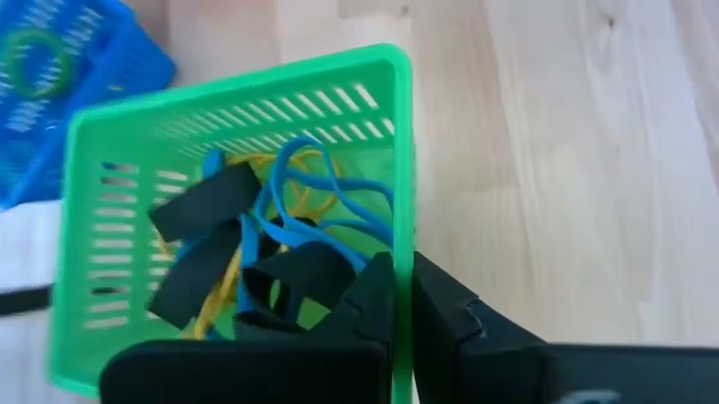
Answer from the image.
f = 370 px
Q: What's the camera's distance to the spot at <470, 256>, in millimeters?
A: It's 216 millimeters away.
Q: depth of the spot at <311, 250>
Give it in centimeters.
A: 14.2 centimeters, roughly.
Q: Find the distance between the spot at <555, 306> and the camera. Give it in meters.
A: The spot at <555, 306> sits about 0.202 meters away.
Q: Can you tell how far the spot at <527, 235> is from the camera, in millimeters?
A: Roughly 210 millimeters.
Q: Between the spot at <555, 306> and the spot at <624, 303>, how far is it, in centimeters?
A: ~3.4 centimeters
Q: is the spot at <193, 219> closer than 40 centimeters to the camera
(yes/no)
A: Yes.
